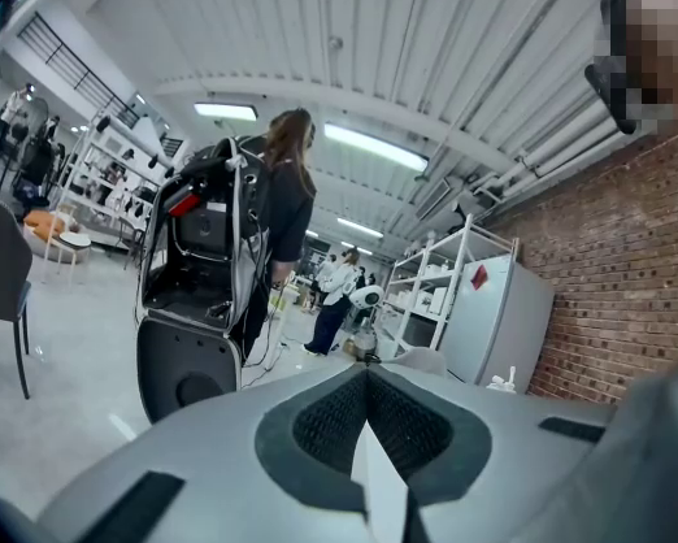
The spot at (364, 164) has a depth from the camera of 9.8 ft.
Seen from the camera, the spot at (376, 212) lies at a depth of 14.4 ft.
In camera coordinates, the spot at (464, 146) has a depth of 5.2 ft.
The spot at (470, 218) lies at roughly 5.1 ft from the camera.
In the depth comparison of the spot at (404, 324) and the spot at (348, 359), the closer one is the spot at (404, 324).
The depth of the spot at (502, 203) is 6.3 ft.
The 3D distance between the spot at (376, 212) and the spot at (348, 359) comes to 10.5 ft.
